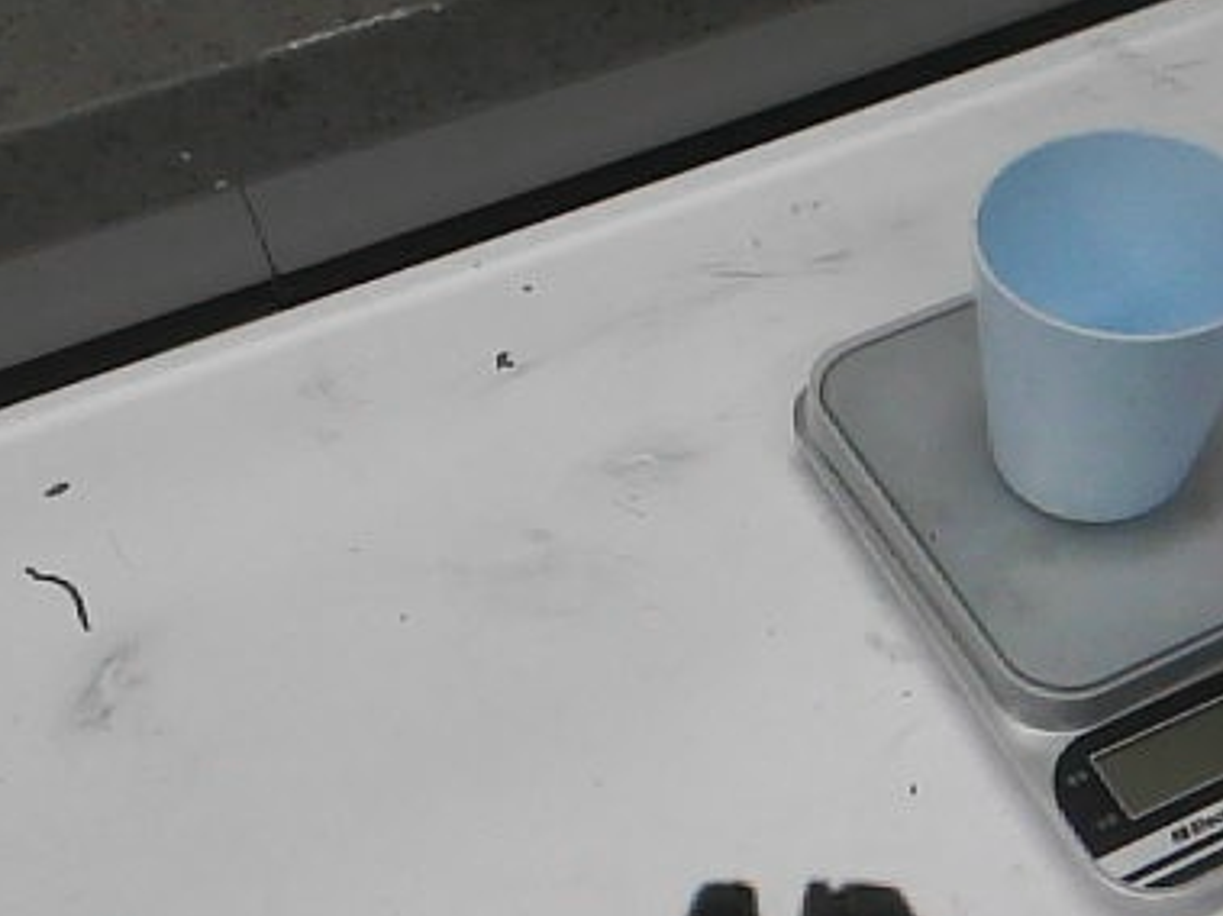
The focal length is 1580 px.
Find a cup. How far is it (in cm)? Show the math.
Position in the image: (1124, 256)
Edge pixels: (1127, 133), (1127, 517)
Apparent span = 517 - 133 = 384 px
Actual span ~ 9.9 cm
Depth = focal length * actual span / apparent span = 1580 * 9.9 / 384 = 40.7 cm
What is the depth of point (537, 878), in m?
0.423
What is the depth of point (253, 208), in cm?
52.5
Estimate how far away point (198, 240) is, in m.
0.527
